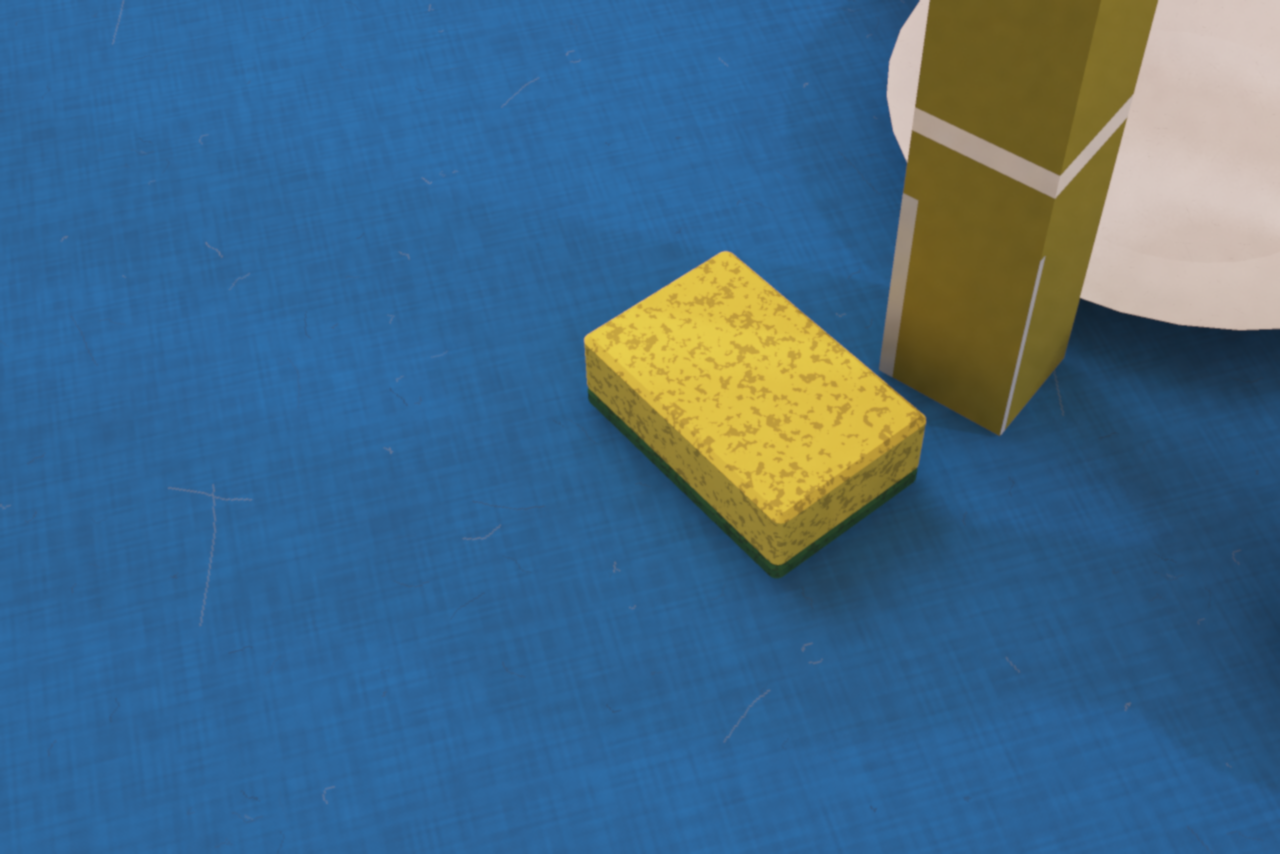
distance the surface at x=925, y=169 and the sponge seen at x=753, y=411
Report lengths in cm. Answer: Just about 8.3cm.
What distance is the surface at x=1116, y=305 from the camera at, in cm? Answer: It's about 53.4cm away.
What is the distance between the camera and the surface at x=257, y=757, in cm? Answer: Looks like 46.8cm.
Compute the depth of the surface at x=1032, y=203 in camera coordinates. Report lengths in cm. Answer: The depth is 45.7cm.
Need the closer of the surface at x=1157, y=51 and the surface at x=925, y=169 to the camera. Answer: Should be the surface at x=925, y=169.
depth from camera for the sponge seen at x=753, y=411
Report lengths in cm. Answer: Somewhere near 49.9cm.
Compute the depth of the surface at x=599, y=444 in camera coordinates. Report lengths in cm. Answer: Maybe 53.1cm.
